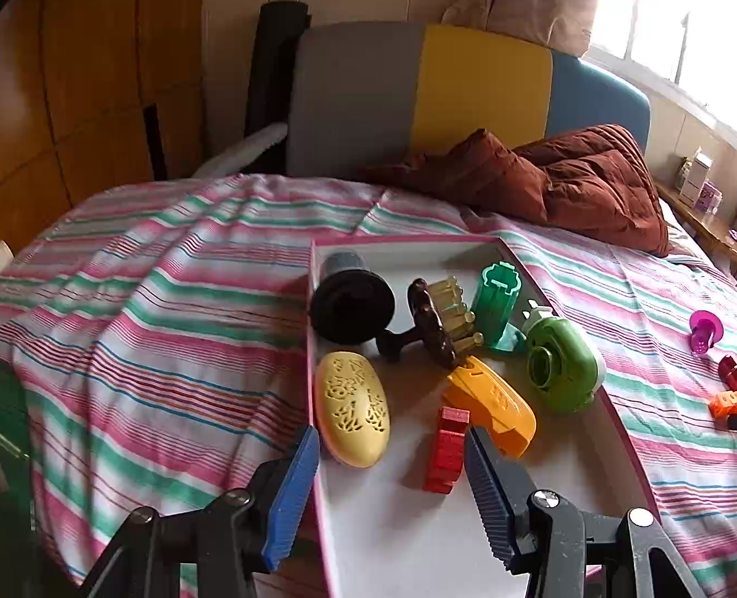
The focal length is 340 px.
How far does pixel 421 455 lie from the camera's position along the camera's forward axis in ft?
0.600

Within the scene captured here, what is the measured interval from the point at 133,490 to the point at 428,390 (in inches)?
8.38

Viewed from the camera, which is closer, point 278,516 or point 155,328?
point 278,516

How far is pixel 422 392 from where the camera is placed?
0.715 feet

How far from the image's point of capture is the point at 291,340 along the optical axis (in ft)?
0.842

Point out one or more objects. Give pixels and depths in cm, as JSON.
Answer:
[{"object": "green cup", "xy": [494, 303], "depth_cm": 22.3}, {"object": "pink-rimmed white tray", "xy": [585, 454], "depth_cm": 17.6}, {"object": "black funnel", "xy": [351, 303], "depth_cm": 23.2}, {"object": "green round toy", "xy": [563, 364], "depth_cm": 18.3}, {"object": "brown brush", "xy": [436, 324], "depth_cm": 19.9}, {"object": "orange case", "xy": [494, 404], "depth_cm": 18.2}]

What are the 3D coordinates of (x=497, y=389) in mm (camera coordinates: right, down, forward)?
(78, 54, 190)

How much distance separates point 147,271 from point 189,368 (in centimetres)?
17.8

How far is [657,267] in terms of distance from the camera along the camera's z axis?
1.343 ft

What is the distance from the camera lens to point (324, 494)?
0.163 metres

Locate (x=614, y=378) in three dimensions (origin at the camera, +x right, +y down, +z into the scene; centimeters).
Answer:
(21.5, 6.4, 23.4)

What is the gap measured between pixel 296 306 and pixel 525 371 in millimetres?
194

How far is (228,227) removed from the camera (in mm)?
396

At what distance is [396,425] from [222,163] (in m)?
0.709

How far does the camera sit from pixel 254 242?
0.366 metres

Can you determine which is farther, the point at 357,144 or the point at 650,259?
the point at 357,144

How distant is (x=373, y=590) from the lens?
0.122 metres

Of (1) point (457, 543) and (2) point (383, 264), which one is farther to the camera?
(2) point (383, 264)
